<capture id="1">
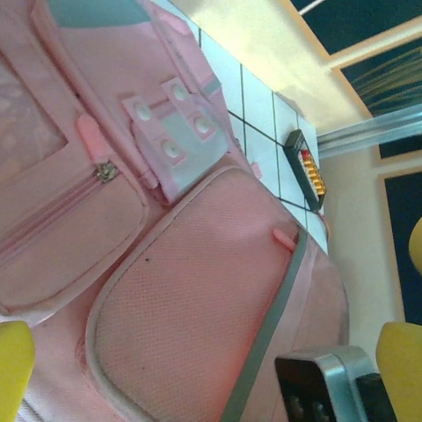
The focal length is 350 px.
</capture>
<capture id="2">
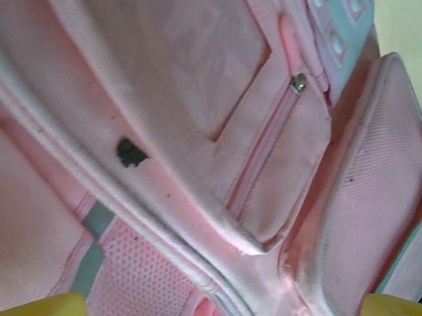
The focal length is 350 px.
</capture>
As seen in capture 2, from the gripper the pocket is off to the right.
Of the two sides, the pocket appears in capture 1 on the left.
